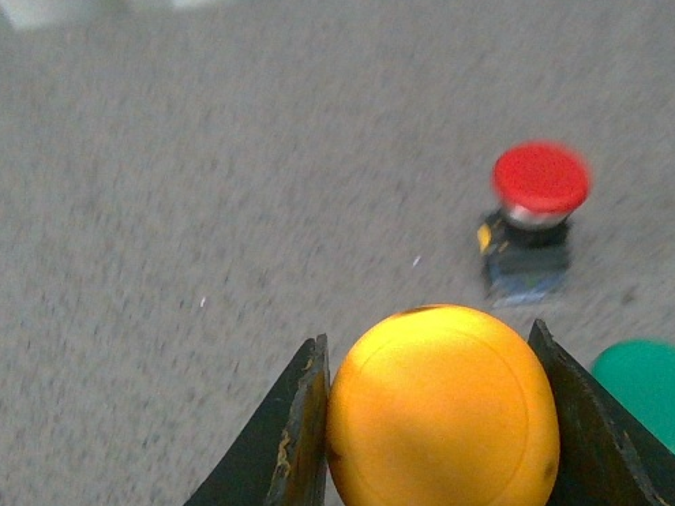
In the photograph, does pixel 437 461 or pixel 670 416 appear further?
pixel 670 416

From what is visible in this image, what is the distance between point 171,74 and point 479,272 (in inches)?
11.91

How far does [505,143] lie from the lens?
33.2 cm

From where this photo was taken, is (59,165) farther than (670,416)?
Yes

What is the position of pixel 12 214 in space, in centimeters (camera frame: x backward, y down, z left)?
(-35.6, -2.5, 20.6)

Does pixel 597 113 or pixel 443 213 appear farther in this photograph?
pixel 597 113

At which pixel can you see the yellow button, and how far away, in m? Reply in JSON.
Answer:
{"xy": [441, 427], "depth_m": 0.080}

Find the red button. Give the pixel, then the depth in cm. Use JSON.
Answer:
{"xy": [536, 218], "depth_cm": 21.1}

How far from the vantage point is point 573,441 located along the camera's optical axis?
0.075 metres

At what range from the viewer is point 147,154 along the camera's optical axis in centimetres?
37.5

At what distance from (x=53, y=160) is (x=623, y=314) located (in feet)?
1.218

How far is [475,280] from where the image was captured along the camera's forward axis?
0.274 metres

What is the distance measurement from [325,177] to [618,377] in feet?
0.709

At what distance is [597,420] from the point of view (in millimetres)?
72

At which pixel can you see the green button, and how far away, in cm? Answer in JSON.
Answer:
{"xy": [663, 398], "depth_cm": 15.1}

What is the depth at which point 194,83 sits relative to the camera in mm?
424

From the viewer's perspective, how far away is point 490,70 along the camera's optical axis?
38.2cm

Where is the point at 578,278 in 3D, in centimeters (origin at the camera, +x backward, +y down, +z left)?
(-26.5, 1.3, -12.0)

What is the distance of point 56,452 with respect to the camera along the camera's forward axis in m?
0.251

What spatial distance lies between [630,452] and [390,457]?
3.2 centimetres
